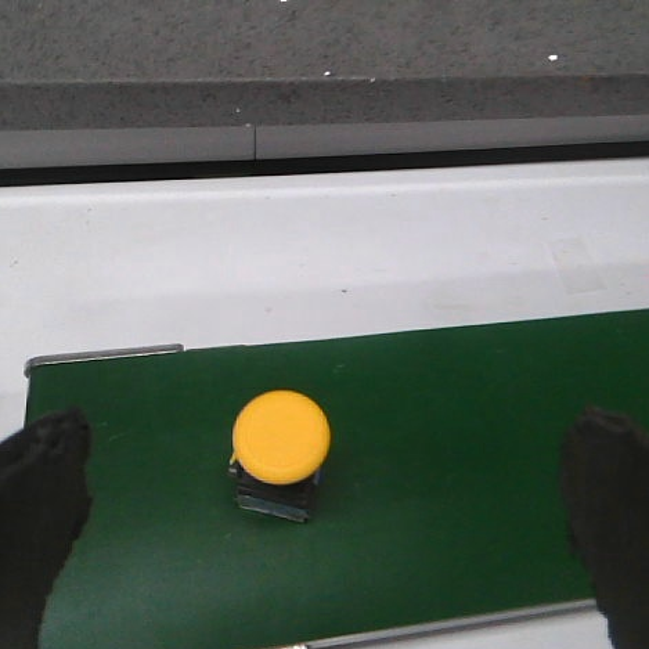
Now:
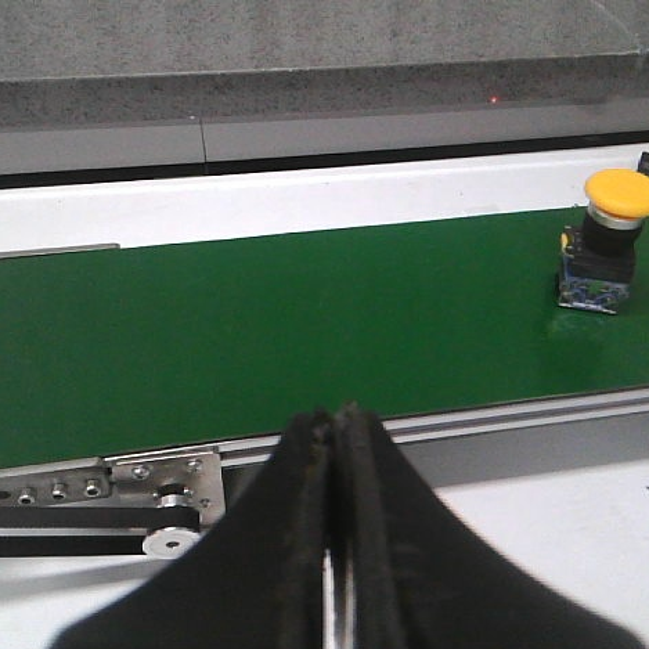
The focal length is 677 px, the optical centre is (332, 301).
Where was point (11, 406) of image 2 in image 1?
[84, 592]
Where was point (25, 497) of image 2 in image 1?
out of view
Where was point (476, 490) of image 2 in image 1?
[558, 633]
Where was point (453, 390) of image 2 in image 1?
[564, 583]
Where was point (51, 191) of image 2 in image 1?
[79, 193]
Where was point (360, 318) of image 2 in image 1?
[460, 471]
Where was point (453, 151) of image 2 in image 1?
[537, 154]
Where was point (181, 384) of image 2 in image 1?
[269, 563]
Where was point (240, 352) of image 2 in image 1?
[330, 517]
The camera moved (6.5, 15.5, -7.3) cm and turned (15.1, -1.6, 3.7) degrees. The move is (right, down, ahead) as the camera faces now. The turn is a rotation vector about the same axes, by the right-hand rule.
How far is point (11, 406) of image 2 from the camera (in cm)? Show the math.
In image 1: (84, 592)
Lens distortion: small
With the camera's turn undone = (84, 592) rotated by (-15.1, 1.6, -3.7) degrees = (93, 851)
Parallax in y = 851 - 406 = 445 px
Pixels from centre = 851 - 301 = 550 px
Depth = (focal length * move down - pixels from centre * move ahead) / parallax = (677 * 15.5 - 550 * (-7.3)) / 445 = (10493.5 - (-4015)) / 445 = 14508.5 / 445 = 32.6 cm
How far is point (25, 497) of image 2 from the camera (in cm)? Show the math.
In image 1: out of view, so can't triangulate
Depth ~ 30.2 cm
